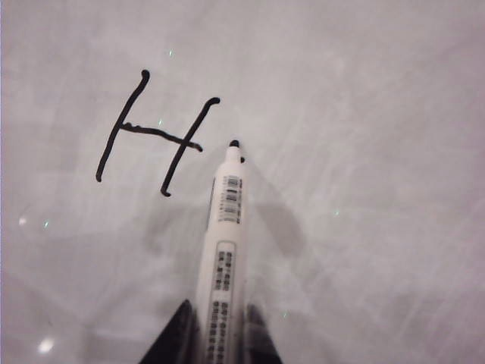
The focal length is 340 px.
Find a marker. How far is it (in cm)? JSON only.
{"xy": [220, 305], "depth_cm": 9.2}
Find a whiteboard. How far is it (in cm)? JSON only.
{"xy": [352, 105], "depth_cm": 15.1}
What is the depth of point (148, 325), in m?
0.21
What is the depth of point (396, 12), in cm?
13.9
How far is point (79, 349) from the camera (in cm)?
22.1
